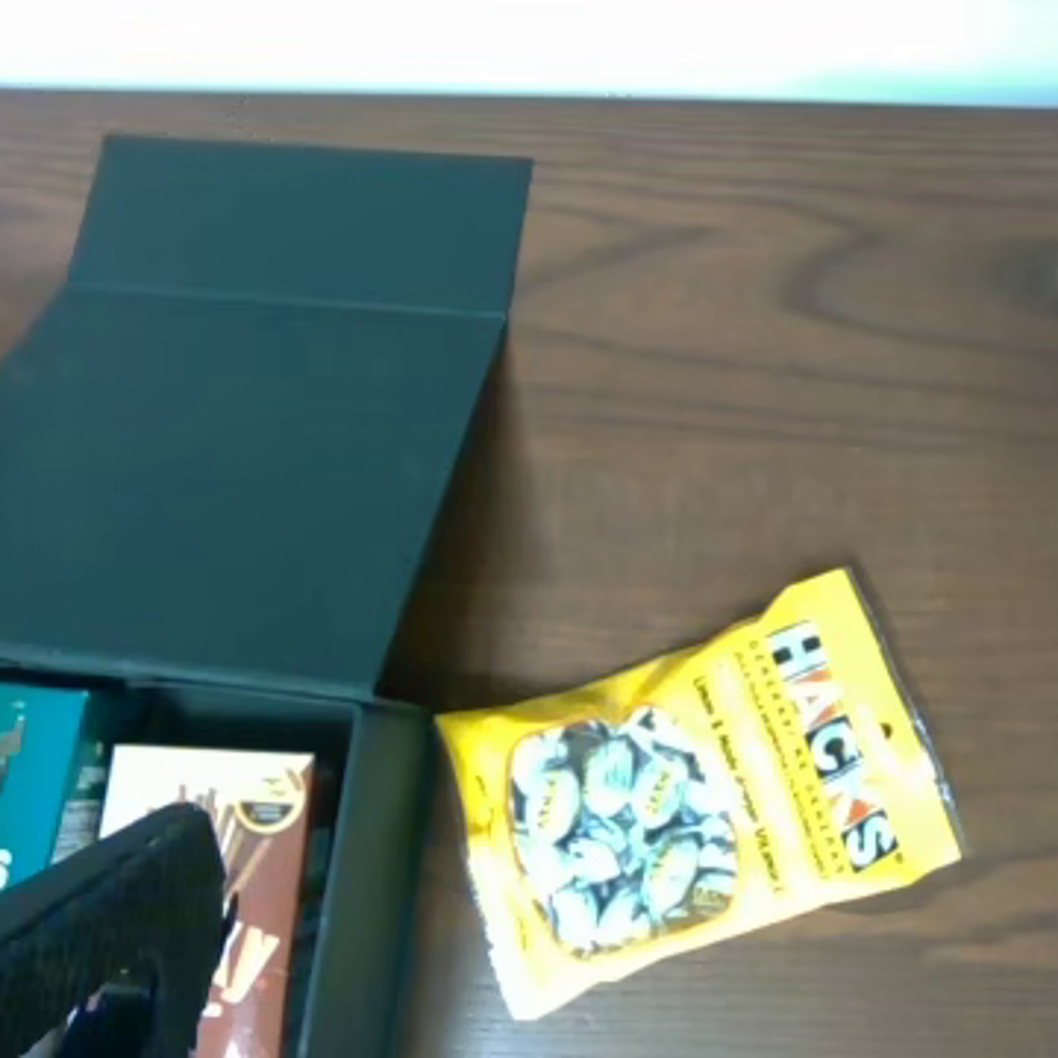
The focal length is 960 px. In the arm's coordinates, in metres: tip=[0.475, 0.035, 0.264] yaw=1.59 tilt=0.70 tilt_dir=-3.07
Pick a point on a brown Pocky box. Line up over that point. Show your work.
Brown Pocky box: pixel (251, 789)
Going straight down, the gripper lands at: (708, 813)
Offset right in the picture ≈ -0.162 m
Offset up in the picture ≈ 0.007 m
Picture right, in the arm's axes = (cos(yaw), sin(yaw)) = (cos(1.59), sin(1.59)) = (-0.019, 1.000)
Picture up, in the arm's axes = (-sin(yaw), cos(yaw)) = (-1.000, -0.019)
Move = offset right × picture right + offset up × picture up = -0.162 × (-0.019, 1.000) + 0.007 × (-1.000, -0.019) = (-0.004, -0.162) m
Goal = tip + move = (0.475, 0.035) + (-0.004, -0.162) = (0.471, -0.127) m
Distance to move = √((-0.004)² + (-0.162)²) = 0.162 m
Lined up already (within 0.02 m)? 0.162 ≥ 0.02, so no
